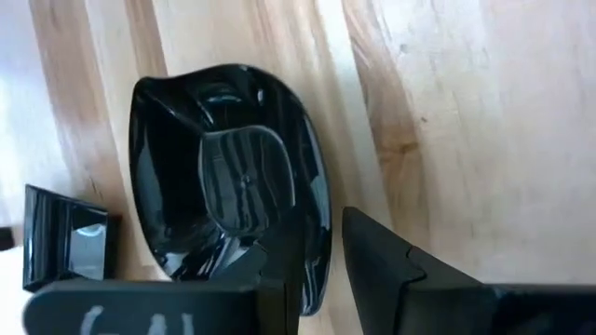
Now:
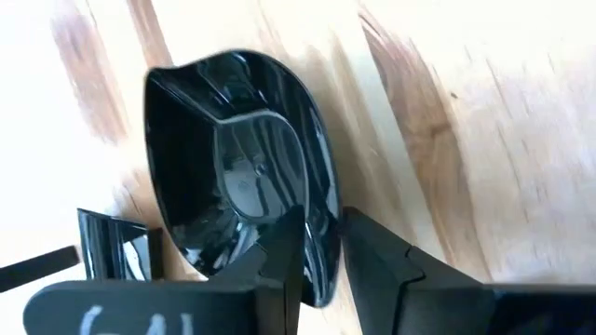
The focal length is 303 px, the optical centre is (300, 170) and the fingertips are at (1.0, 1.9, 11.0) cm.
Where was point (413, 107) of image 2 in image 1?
[388, 126]
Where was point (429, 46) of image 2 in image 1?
[409, 74]
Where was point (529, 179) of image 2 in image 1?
[477, 198]
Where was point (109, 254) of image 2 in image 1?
[55, 239]
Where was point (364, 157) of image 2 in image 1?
[340, 166]
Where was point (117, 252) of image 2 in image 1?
[65, 238]
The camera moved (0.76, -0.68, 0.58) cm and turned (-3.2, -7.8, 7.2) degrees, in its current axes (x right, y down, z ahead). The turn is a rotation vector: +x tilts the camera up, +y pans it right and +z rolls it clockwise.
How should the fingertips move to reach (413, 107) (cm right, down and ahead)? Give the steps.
In image 1: (388, 126)
Lens distortion: small
Without the rotation = (388, 126) rotated by (3.2, 7.8, -7.2) degrees = (428, 92)
Shift in x = 428 - 413 = 15 px
Pixels from centre = 428 - 300 = 128 px
Depth = (focal length · move right - pixels from centre · move ahead) / shift = (303 · 0.76 - 128 · 0.58) / 15 = (230.28 - 74.24) / 15 = 156.04 / 15 = 10.4 cm
Right of the camera = (x - centre x) · depth / focal length = (413 - 300) · 10.4 / 303 = 3.9 cm
Down from the camera = (y - centre y) · depth / focal length = (107 - 170) · 10.4 / 303 = -2.2 cm
From the fingertips = (right, down, depth) - fingertips = (3.9, -2.2, 10.4) - (1.0, 1.9, 11.0) = (2.9, -4.1, -0.6) cm
If I closed now, would that point be between the fingertips? no
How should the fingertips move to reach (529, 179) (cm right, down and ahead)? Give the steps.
In image 1: (477, 198)
Lens distortion: small
Without the rotation = (477, 198) rotated by (3.2, 7.8, -7.2) degrees = (538, 156)
Shift in y = 156 - 179 = -23 px
Pixels from centre = 156 - 170 = -14 px
Depth = (focal length · move down - pixels from centre · move ahead) / shift = (303 · (-0.68) - (-14) · 0.58) / (-23) = (-206.04 - (-8.12)) / (-23) = -197.92 / (-23) = 8.6 cm
Right of the camera = (x - centre x) · depth / focal length = (529 - 300) · 8.6 / 303 = 6.5 cm
Down from the camera = (y - centre y) · depth / focal length = (179 - 170) · 8.6 / 303 = 0.3 cm
From the fingertips = (right, down, depth) - fingertips = (6.5, 0.3, 8.6) - (1.0, 1.9, 11.0) = (5.5, -1.6, -2.4) cm
If I closed now, would that point be between the fingertips? no
